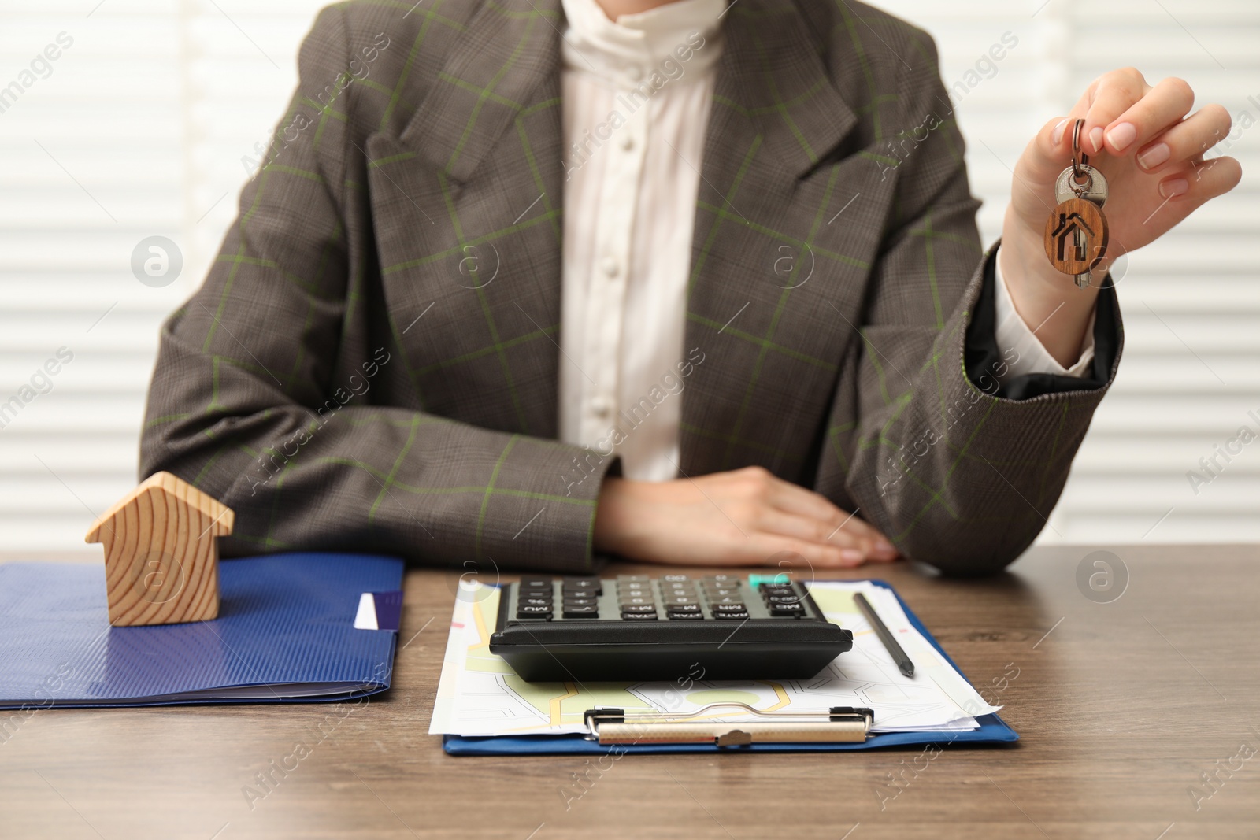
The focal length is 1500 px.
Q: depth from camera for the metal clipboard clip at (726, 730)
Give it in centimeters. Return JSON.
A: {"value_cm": 59.4}
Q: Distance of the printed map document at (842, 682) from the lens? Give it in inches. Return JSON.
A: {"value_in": 25.7}
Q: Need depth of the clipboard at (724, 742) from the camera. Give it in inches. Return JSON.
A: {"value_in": 23.3}
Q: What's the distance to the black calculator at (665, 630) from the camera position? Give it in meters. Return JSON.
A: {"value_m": 0.649}
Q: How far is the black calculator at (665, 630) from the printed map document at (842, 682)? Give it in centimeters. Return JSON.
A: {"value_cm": 8.1}
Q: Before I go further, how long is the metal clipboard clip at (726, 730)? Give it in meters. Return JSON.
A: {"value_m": 0.113}
